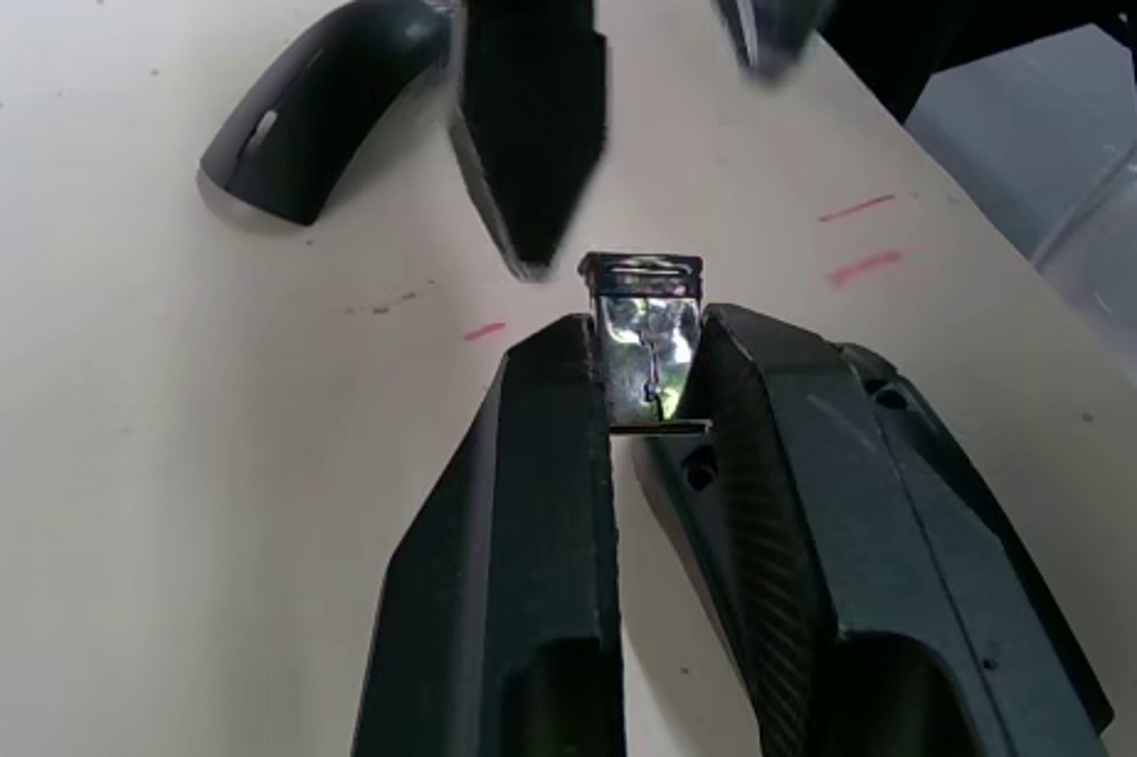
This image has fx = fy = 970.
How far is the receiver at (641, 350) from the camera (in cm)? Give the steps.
Actual span ≈ 1.9 cm
Edges: (641, 255), (641, 427)
Apparent span = 427 − 255 = 172 px
Depth = focal length × actual span / apparent span = 970 × 1.9 / 172 = 10.7 cm
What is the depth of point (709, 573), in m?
0.179
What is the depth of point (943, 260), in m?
0.252
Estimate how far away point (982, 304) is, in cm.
24.1
